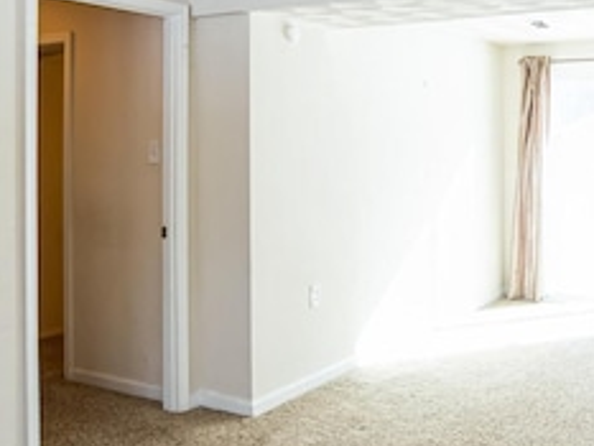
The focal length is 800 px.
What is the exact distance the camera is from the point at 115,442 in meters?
3.95

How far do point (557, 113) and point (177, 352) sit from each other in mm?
4043

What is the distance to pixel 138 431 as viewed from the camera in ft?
13.4

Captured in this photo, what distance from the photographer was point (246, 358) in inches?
167

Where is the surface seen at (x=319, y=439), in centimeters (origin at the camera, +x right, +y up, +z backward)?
(13, -100, -385)

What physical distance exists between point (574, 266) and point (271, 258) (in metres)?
3.51

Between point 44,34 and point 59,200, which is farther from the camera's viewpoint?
point 59,200

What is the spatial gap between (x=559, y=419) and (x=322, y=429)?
46.2 inches

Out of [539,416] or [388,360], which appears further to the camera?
[388,360]

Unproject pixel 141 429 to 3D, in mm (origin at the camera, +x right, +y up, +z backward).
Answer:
(-726, -987, -4117)

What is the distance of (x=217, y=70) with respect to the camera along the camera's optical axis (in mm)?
4193

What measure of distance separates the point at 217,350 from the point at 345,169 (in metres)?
1.30

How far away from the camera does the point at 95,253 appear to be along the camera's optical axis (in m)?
4.87

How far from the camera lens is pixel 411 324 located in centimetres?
562

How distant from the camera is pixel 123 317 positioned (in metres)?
4.75

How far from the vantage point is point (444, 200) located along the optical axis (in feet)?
19.8

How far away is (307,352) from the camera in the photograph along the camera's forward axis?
463cm

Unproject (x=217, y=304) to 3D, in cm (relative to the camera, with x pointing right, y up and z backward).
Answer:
(-39, -41, -431)

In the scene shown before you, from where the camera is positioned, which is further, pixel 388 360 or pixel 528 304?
pixel 528 304

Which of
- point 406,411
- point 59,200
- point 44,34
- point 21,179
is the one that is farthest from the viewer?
point 59,200

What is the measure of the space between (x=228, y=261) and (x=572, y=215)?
368 cm

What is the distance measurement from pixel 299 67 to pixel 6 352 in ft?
6.66

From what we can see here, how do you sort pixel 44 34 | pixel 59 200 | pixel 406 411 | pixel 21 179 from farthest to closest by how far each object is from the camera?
pixel 59 200 → pixel 44 34 → pixel 406 411 → pixel 21 179
